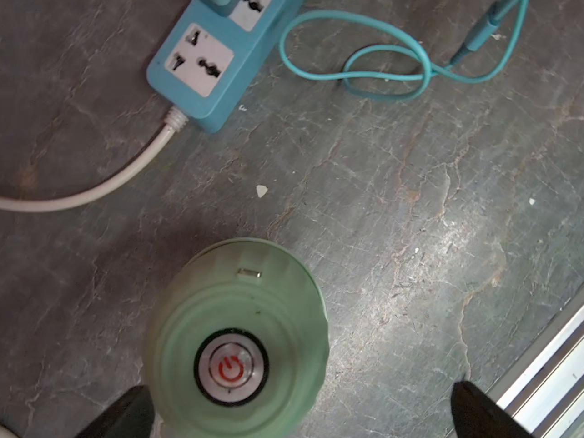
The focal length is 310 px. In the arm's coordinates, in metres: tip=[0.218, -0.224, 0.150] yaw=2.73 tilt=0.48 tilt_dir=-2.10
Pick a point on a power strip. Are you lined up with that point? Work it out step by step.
Power strip: at (214, 50)
Where the gripper would land: (296, 358)
Error right in the image ≈ -0.049 m
Error up in the image ≈ 0.160 m
Image right, in the arm's axes = (cos(yaw), sin(yaw)) = (cos(2.73), sin(2.73)) = (-0.916, 0.400)
Image up, in the arm's axes = (-sin(yaw), cos(yaw)) = (-0.400, -0.916)
Move = error right * image right + error up * image up = -0.049 * (-0.916, 0.400) + 0.160 * (-0.400, -0.916) = (-0.019, -0.166) m
Target = tip + move = (0.218, -0.224) + (-0.019, -0.166) = (0.199, -0.390) m
Length of the move = sqrt((-0.019)^2 + (-0.166)^2) = 0.167 m
Lined up (within 0.02 m)? 0.167 >= 0.02, so no
